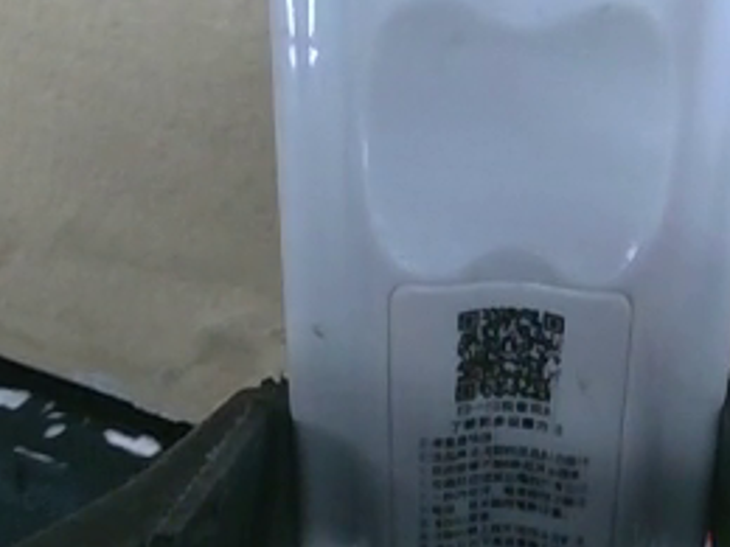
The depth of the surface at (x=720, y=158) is 11 cm.
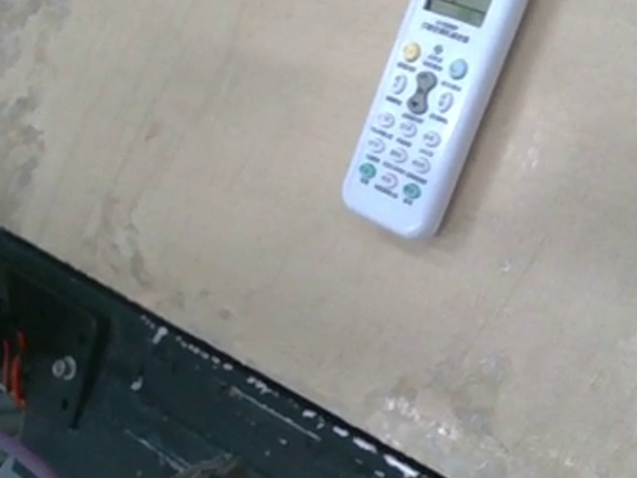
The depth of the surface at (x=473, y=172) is 35 cm.
